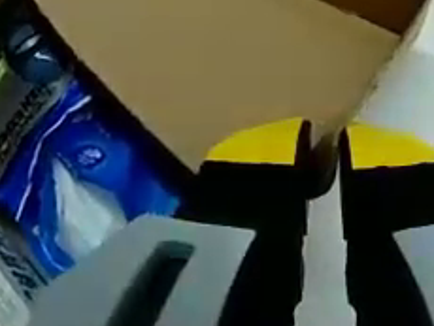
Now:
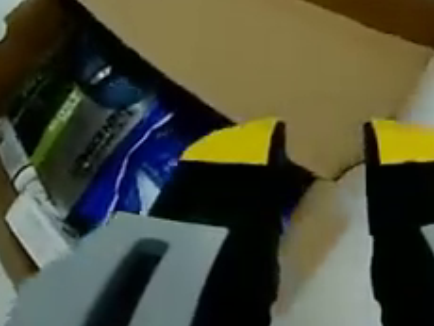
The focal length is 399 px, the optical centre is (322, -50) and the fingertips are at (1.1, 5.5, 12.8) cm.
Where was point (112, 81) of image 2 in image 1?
[38, 52]
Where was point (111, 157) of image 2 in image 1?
[26, 139]
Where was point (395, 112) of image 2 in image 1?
[355, 103]
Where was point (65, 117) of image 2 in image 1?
out of view
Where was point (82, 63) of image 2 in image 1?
[11, 30]
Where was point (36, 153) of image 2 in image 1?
out of view
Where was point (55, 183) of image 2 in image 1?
out of view
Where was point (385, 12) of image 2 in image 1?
out of view
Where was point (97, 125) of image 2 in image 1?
[17, 102]
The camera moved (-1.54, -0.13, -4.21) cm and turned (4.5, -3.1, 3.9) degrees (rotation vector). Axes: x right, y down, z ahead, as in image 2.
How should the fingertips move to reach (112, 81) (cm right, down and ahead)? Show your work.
Same point in image 1: (38, 52)
Lens distortion: too large to triangulate
Estimated depth ≈ 24.4 cm
Right of the camera ≈ -14.9 cm
Down from the camera ≈ 9.4 cm
From the fingertips = (right, down, depth) - fingertips = (-14.9, 9.4, 24.4) - (1.1, 5.5, 12.8) = (-16.0, 3.9, 11.6) cm
Between the fingers? no
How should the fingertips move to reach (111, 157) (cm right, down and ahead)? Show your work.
Same point in image 1: (26, 139)
Lens distortion: too large to triangulate
Estimated depth ≈ 19.4 cm
Right of the camera ≈ -12.9 cm
Down from the camera ≈ 12.6 cm
From the fingertips = (right, down, depth) - fingertips = (-12.9, 12.6, 19.4) - (1.1, 5.5, 12.8) = (-14.0, 7.1, 6.6) cm
Between the fingers? no
